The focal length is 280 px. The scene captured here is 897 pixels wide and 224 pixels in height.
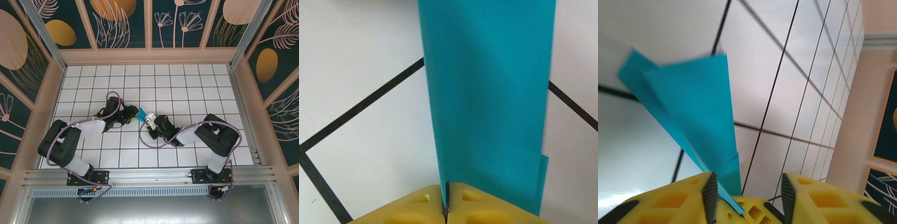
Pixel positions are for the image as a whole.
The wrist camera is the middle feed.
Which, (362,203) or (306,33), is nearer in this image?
(362,203)

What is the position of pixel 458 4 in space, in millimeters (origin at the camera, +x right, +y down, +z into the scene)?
(5, -54, 139)

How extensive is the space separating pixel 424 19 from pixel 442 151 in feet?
0.211

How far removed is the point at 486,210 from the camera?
0.239ft

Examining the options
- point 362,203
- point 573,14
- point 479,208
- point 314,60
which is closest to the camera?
point 479,208

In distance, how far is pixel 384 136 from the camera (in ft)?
0.370

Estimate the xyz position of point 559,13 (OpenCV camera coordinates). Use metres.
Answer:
(0.058, -0.052, 0.145)

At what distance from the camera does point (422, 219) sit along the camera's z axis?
0.071 metres

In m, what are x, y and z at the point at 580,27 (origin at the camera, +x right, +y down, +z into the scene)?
(0.068, -0.043, 0.143)

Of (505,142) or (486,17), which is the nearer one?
(505,142)

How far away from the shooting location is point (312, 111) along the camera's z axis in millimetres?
114

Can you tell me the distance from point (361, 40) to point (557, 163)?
102 millimetres

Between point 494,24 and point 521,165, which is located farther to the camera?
point 494,24

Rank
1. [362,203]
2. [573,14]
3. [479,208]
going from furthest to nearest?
[573,14], [362,203], [479,208]

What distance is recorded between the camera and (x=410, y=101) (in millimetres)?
120

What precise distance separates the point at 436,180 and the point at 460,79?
45 millimetres

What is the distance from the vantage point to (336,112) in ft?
0.377

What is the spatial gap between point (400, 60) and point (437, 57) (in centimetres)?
1.7

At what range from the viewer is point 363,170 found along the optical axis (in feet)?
0.351

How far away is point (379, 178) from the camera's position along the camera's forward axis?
10.6cm

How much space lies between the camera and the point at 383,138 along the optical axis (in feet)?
0.369

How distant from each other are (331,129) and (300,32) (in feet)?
0.175

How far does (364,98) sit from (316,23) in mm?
49
